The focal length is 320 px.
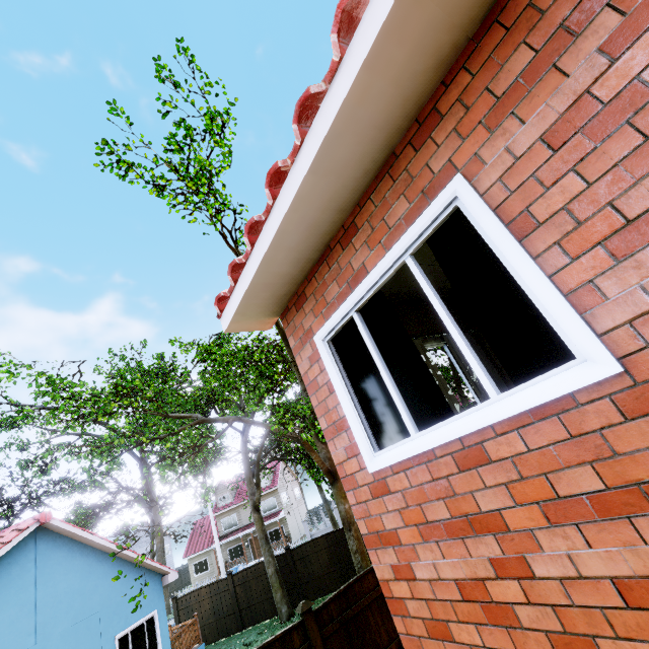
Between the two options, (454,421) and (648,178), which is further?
(454,421)

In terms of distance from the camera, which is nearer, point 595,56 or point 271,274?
point 595,56

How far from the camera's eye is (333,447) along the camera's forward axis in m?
3.29

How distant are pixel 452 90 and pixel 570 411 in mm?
2038

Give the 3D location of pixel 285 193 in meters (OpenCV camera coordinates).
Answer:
(-0.31, -1.05, 2.59)

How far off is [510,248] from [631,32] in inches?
38.9

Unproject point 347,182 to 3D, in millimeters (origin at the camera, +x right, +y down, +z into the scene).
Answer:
(181, -1129, 2572)

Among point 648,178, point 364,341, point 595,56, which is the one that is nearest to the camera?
point 648,178

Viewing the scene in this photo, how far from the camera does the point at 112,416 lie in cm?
1020

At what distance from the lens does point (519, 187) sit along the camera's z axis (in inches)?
71.0

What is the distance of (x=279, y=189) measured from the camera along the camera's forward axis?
2844 mm

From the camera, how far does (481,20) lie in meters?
1.91

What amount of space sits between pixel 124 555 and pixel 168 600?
80.3 feet

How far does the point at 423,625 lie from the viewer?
2.50 meters

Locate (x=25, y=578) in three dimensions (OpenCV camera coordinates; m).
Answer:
(-8.51, 7.24, 9.25)

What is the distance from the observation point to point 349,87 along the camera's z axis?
195 cm

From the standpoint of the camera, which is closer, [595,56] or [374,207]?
[595,56]

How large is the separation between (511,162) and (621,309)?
0.96 meters

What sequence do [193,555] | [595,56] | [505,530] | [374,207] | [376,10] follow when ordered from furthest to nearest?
1. [193,555]
2. [374,207]
3. [505,530]
4. [376,10]
5. [595,56]

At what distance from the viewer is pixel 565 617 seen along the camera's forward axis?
68.5 inches

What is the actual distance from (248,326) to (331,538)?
16749 millimetres

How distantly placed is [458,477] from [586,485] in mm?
729

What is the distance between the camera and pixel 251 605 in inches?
642
